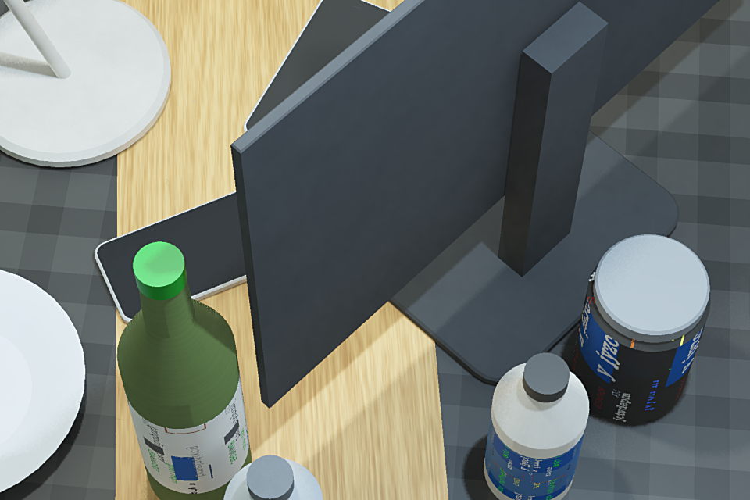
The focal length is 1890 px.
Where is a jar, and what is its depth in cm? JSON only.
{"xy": [641, 327], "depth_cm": 126.1}
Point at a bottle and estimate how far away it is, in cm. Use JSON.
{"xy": [535, 430], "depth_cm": 124.6}
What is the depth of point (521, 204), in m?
1.349
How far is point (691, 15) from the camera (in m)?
1.420
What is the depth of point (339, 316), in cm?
126.8
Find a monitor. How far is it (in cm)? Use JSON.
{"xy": [439, 165], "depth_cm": 122.7}
